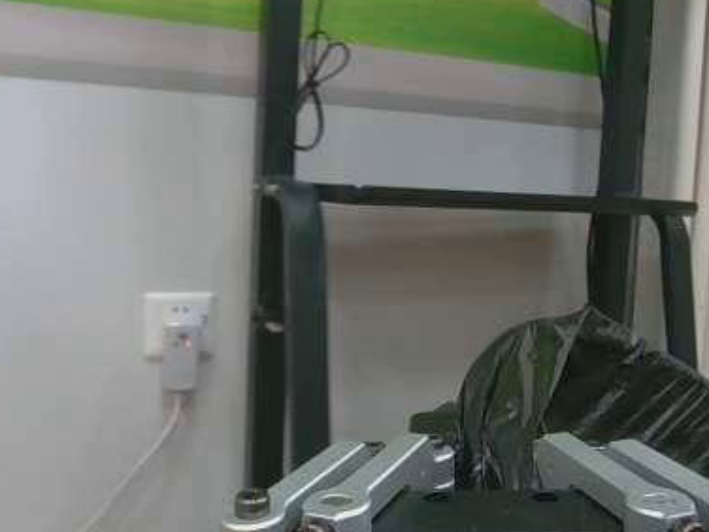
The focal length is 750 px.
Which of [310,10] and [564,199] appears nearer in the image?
[564,199]

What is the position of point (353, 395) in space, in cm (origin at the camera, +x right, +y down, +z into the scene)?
(0.1, 18.9, 110.1)

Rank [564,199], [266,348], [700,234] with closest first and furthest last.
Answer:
[564,199] → [266,348] → [700,234]

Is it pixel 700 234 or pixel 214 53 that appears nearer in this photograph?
pixel 214 53

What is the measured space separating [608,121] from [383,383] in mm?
517

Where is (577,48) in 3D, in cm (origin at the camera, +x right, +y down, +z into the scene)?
(35.7, -34.9, 115.4)

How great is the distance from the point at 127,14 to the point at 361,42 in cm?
30.3

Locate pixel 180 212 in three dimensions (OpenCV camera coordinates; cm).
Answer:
(-22.2, -7.0, 98.8)

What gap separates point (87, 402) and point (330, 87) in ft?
1.71

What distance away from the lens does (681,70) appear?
1076 millimetres

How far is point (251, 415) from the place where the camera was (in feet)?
3.01

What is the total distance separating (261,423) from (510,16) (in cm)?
69.5

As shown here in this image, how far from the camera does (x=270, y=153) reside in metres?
0.87

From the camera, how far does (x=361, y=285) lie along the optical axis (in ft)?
3.55

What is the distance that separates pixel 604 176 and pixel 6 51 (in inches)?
31.72

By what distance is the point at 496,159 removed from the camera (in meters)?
1.13

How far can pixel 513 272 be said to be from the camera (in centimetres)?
116.7

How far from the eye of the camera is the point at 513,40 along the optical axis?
3.654 feet

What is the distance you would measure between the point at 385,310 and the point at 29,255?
0.47 m

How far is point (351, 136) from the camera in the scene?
1.05 metres

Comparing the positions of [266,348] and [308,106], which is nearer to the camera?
[266,348]

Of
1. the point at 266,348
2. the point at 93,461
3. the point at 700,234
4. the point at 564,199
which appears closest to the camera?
the point at 564,199

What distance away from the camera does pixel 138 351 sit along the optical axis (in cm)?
99.4
